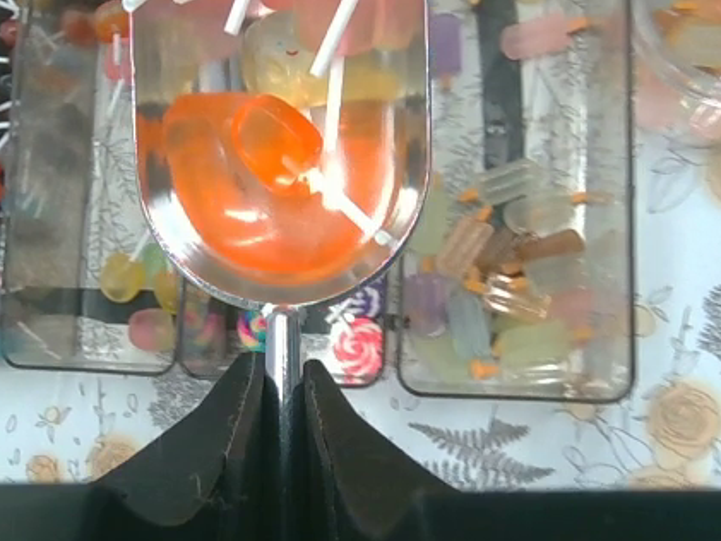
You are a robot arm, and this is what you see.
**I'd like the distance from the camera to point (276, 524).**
10.9 centimeters

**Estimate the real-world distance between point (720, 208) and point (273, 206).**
22.8 centimeters

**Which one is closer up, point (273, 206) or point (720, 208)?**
point (273, 206)

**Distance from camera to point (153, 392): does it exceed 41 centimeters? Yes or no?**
no

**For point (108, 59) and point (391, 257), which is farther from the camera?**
point (108, 59)

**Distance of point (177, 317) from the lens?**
30.9 centimeters

